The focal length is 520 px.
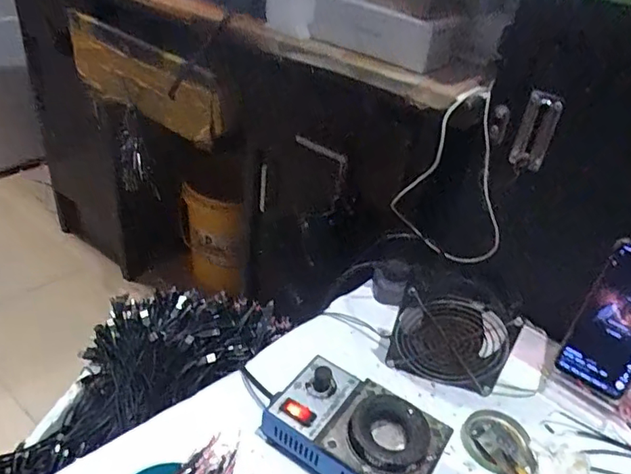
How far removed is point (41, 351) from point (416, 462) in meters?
1.318

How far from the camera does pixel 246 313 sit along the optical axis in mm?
898

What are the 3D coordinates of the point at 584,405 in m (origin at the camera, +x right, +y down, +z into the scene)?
(0.291, 0.182, 0.561)

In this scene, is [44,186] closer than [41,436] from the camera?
No

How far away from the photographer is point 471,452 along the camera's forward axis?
0.503m

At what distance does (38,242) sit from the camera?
58.20 inches

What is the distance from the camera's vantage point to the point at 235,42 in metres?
0.768

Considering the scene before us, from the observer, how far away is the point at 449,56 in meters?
0.635

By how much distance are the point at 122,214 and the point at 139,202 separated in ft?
0.296

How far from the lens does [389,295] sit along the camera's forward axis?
0.666 meters

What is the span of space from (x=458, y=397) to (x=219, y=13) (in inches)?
25.86

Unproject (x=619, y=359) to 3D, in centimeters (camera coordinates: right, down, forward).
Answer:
(32.4, 13.0, 55.3)

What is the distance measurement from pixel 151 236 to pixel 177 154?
14.61 inches

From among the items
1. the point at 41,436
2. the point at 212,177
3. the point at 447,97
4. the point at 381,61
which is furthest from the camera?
the point at 212,177

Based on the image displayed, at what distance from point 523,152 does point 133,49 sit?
630 millimetres

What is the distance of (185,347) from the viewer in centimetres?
83.5

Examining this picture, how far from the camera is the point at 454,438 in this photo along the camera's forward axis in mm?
509

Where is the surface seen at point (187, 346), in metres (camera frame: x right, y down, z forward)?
(-0.206, 0.176, 0.836)

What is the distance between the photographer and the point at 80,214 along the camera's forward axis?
138.9 centimetres

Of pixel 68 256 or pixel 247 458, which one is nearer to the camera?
pixel 247 458

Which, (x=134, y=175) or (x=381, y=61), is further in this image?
(x=134, y=175)

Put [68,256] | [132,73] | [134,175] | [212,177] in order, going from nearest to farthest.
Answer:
[132,73] < [134,175] < [212,177] < [68,256]

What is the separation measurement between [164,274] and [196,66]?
0.788 metres
